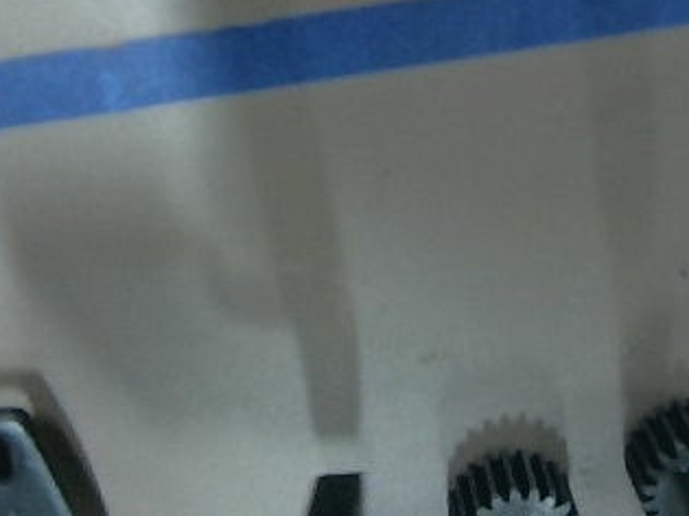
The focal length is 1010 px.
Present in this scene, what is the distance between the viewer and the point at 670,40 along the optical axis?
145 millimetres

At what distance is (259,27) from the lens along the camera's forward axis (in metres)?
0.144

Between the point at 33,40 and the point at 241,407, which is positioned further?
the point at 241,407

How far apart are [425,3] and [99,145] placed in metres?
0.052

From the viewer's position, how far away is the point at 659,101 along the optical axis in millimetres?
149

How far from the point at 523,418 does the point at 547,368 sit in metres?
0.010

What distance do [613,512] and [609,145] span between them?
70 millimetres

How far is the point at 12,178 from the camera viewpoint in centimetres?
15.3

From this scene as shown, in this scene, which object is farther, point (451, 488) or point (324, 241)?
point (451, 488)

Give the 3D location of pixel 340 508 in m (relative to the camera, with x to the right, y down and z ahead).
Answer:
(0.000, 0.035, 0.148)

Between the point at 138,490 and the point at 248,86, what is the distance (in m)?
0.072

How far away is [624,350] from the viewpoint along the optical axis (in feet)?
0.551

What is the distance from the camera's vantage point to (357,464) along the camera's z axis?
176 millimetres

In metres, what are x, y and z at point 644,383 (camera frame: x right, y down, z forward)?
(0.051, 0.021, 0.171)

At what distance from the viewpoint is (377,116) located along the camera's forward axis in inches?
5.89

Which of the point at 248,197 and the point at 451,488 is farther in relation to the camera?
the point at 451,488

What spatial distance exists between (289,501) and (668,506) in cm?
6.3

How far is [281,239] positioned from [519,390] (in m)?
0.048

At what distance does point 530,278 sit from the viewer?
0.530 feet

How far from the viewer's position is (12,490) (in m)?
0.164

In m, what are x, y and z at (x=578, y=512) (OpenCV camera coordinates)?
(0.040, 0.043, 0.175)
